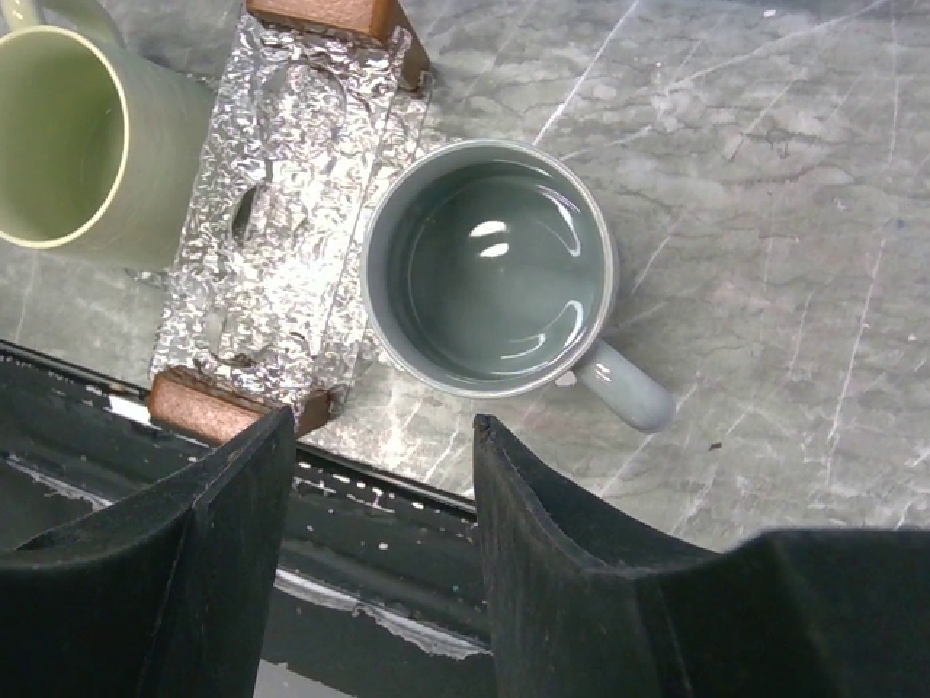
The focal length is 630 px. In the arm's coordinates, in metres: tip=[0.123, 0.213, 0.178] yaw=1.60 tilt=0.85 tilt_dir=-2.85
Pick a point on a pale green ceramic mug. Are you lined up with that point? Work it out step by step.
Pale green ceramic mug: pixel (51, 138)
Spot straight below the gripper: (456, 384)
Gap right in the image ≈ -0.213 m
Gap up in the image ≈ 0.113 m
Image right, in the arm's axes = (cos(yaw), sin(yaw)) = (cos(1.60), sin(1.60)) = (-0.029, 1.000)
Image up, in the arm's axes = (-sin(yaw), cos(yaw)) = (-1.000, -0.029)
Move = gap right × image right + gap up × image up = -0.213 × (-0.029, 1.000) + 0.113 × (-1.000, -0.029) = (-0.107, -0.216) m
New position = tip + move = (0.123, 0.213) + (-0.107, -0.216) = (0.016, -0.003) m
Distance to move = √((-0.107)² + (-0.216)²) = 0.241 m
Lined up (within 0.02 m)? 0.241 ≥ 0.02, so no
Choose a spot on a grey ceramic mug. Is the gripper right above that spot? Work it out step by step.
Grey ceramic mug: pixel (488, 269)
Spot straight below the gripper: (456, 384)
Gap right in the image ≈ 0.001 m
Gap up in the image ≈ 0.046 m
Image right, in the arm's axes = (cos(yaw), sin(yaw)) = (cos(1.60), sin(1.60)) = (-0.029, 1.000)
Image up, in the arm's axes = (-sin(yaw), cos(yaw)) = (-1.000, -0.029)
Move = gap right × image right + gap up × image up = 0.001 × (-0.029, 1.000) + 0.046 × (-1.000, -0.029) = (-0.046, 0.000) m
New position = tip + move = (0.123, 0.213) + (-0.046, 0.000) = (0.077, 0.213) m
Distance to move = √((-0.046)² + 0.000²) = 0.046 m
Lined up (within 0.02 m)? 0.046 ≥ 0.02, so no
